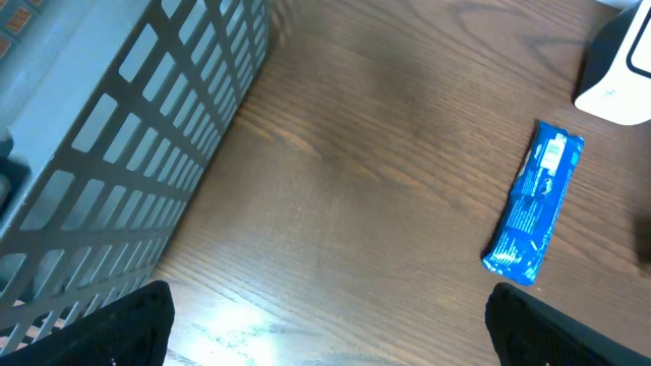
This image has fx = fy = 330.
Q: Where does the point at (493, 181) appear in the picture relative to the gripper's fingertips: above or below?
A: Above.
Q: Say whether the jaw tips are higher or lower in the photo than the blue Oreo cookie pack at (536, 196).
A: Lower.
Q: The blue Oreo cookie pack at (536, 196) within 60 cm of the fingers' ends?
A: Yes.
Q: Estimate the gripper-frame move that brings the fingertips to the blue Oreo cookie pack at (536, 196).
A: 23.7 cm to the right, 10.4 cm down, 25.7 cm forward.
